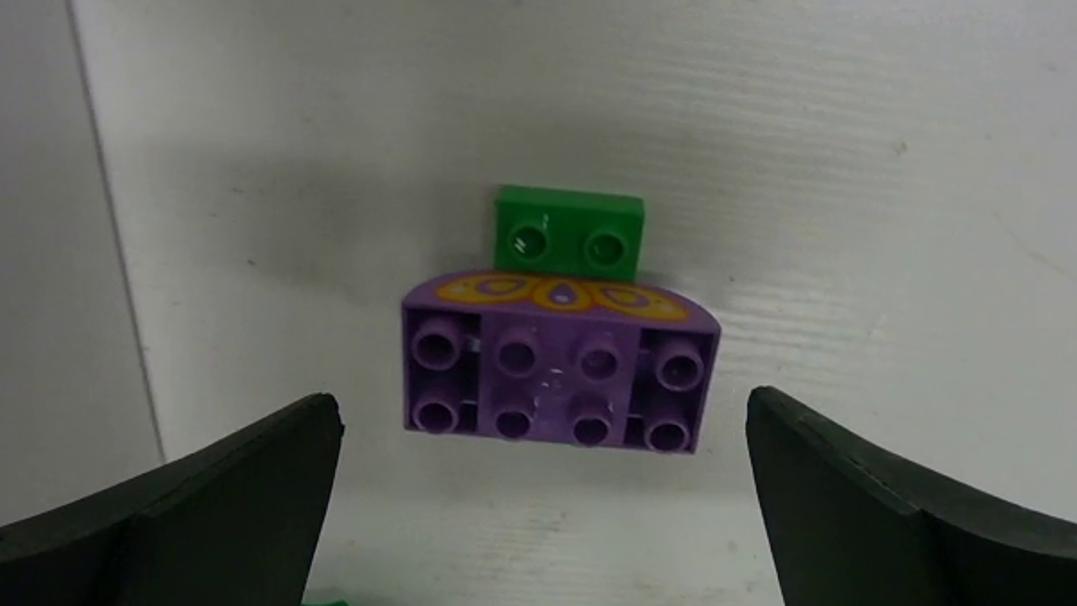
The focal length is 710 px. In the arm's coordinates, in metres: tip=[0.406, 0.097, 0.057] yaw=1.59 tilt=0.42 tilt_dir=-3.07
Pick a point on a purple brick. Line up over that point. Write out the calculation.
Purple brick: at (513, 355)
Spot straight below the gripper: (541, 406)
Offset right in the picture ≈ -0.006 m
Offset up in the picture ≈ 0.013 m
Picture right, in the arm's axes = (cos(yaw), sin(yaw)) = (cos(1.59), sin(1.59)) = (-0.019, 1.000)
Picture up, in the arm's axes = (-sin(yaw), cos(yaw)) = (-1.000, -0.019)
Move = offset right × picture right + offset up × picture up = -0.006 × (-0.019, 1.000) + 0.013 × (-1.000, -0.019) = (-0.013, -0.006) m
Goal = tip + move = (0.406, 0.097) + (-0.013, -0.006) = (0.393, 0.091) m
Length of the move = √((-0.013)² + (-0.006)²) = 0.014 m
Lined up before moving (within 0.02 m)? 0.014 < 0.02, so yes
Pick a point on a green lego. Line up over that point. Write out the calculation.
Green lego: at (576, 233)
Spot straight below the gripper: (541, 406)
Offset right in the picture ≈ 0.007 m
Offset up in the picture ≈ 0.033 m
Picture right, in the arm's axes = (cos(yaw), sin(yaw)) = (cos(1.59), sin(1.59)) = (-0.019, 1.000)
Picture up, in the arm's axes = (-sin(yaw), cos(yaw)) = (-1.000, -0.019)
Move = offset right × picture right + offset up × picture up = 0.007 × (-0.019, 1.000) + 0.033 × (-1.000, -0.019) = (-0.033, 0.006) m
Goal = tip + move = (0.406, 0.097) + (-0.033, 0.006) = (0.373, 0.103) m
Length of the move = √((-0.033)² + 0.006²) = 0.034 m
Lined up before moving (within 0.02 m)? 0.034 ≥ 0.02, so no
